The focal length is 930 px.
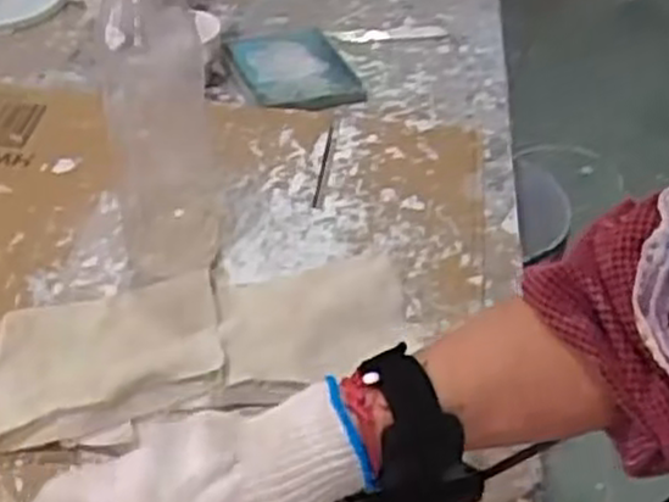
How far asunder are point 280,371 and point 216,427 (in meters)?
0.124

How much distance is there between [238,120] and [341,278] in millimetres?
220

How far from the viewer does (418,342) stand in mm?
564

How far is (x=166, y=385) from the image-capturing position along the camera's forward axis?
501 millimetres

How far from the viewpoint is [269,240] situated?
631 millimetres

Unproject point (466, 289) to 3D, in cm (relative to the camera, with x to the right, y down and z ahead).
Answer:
(8.5, 2.5, 59.9)

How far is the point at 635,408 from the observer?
37.7 centimetres

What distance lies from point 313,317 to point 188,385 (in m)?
0.084

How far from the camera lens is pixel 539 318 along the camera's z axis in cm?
39.7

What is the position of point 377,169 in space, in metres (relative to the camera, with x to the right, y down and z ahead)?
(0.032, -0.060, 0.691)

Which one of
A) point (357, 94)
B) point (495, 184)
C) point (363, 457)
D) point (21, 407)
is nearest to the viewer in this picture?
point (363, 457)

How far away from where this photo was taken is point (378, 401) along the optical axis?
388 mm

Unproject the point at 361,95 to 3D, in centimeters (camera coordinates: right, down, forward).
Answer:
(2.3, -13.2, 79.1)

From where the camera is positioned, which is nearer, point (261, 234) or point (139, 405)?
point (139, 405)

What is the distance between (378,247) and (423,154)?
118mm

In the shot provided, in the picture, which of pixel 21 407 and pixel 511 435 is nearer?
pixel 511 435

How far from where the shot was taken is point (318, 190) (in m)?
0.676

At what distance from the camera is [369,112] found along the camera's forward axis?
0.766 metres

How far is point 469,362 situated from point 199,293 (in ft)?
0.736

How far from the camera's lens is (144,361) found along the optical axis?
506 mm

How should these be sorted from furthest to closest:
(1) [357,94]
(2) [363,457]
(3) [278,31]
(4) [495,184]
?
(3) [278,31] > (1) [357,94] > (4) [495,184] > (2) [363,457]

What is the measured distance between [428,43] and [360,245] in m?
0.321

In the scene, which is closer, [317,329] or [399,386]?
[399,386]
